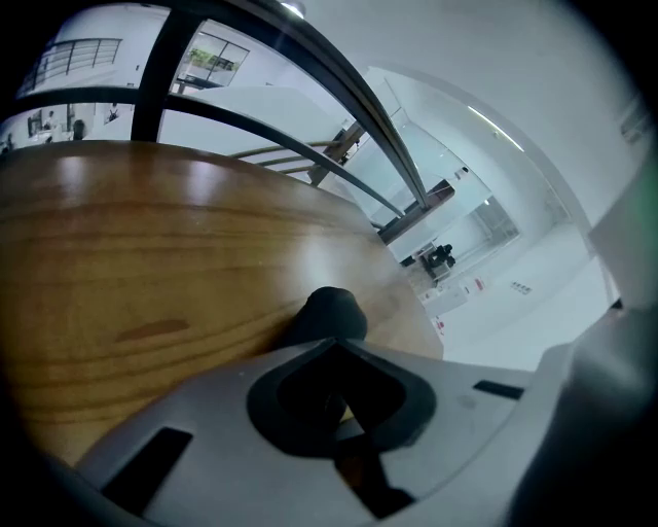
Q1. How much farther off is the spot at pixel [465, 220] than the spot at pixel [296, 215]? Answer in a sentence.
A1. My estimate is 304.8 cm.

Q2. Give an estimate of the distance between the spot at pixel [349, 146] and the spot at pixel [257, 149]. Tell me briefly.
A2. About 132.7 cm.

Q3. I want to know how far the spot at pixel [257, 149] is from the camera. Answer in a sentence.
A3. The spot at pixel [257, 149] sits about 145.3 cm away.

Q4. farther from camera: the spot at pixel [306, 305] or the spot at pixel [402, 320]? Answer in a sentence.
A4. The spot at pixel [402, 320] is the farther one.

Q5. If you stretched a string from the spot at pixel [306, 305] straight to the spot at pixel [465, 220], how long would it be? Answer in a sentence.
A5. My estimate is 491.8 cm.

Q6. Camera distance of the spot at pixel [349, 146]? Tell me briefly.
A6. 201.7 cm or so.

